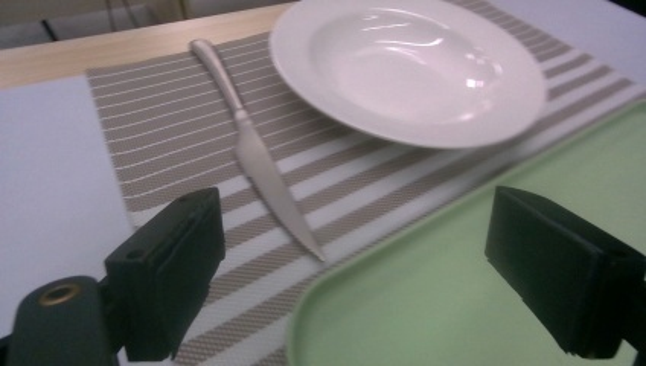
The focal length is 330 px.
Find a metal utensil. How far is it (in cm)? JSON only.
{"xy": [252, 151], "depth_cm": 22.0}
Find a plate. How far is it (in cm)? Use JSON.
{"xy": [404, 66], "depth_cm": 29.7}
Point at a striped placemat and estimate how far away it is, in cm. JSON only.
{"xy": [369, 183], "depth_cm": 21.4}
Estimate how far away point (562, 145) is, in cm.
24.1
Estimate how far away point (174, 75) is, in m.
0.262
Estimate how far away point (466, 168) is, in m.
0.232
